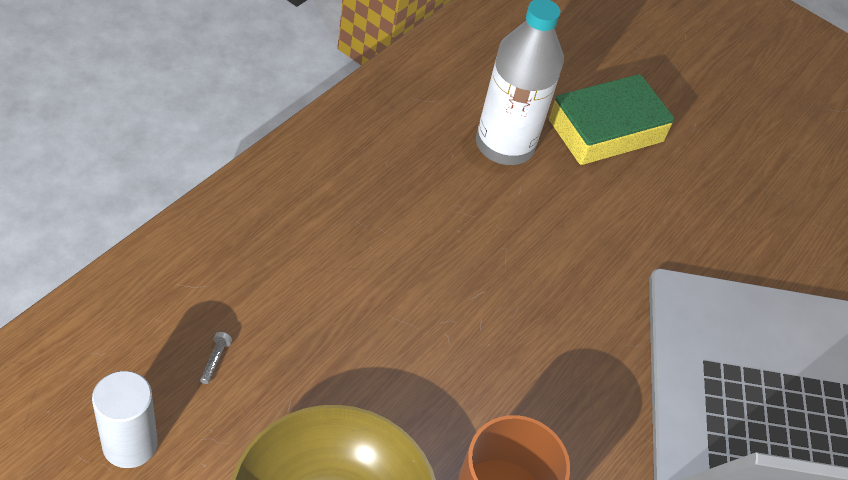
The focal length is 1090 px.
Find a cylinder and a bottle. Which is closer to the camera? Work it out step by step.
Cylinder: at (125, 418), depth: about 81.6 cm
Bottle: at (521, 87), depth: about 104.7 cm
Comparison: 81.6 < 104.7
Answer: cylinder
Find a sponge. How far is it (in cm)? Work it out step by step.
Pixel: (610, 119)
Endpoints: (558, 133), (662, 103)
Size in the image = sqrt((662 - 558)^2 + (133 - 103)^2) = 108 px
True size: about 11.7 cm
Depth = focal length * true size / size in the image = 1090 * 11.7 / 108 = 118.1 cm
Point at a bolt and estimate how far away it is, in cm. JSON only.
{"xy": [215, 355], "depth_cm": 94.0}
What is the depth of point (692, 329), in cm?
102.6
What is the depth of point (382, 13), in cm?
209.2
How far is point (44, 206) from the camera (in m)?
1.915
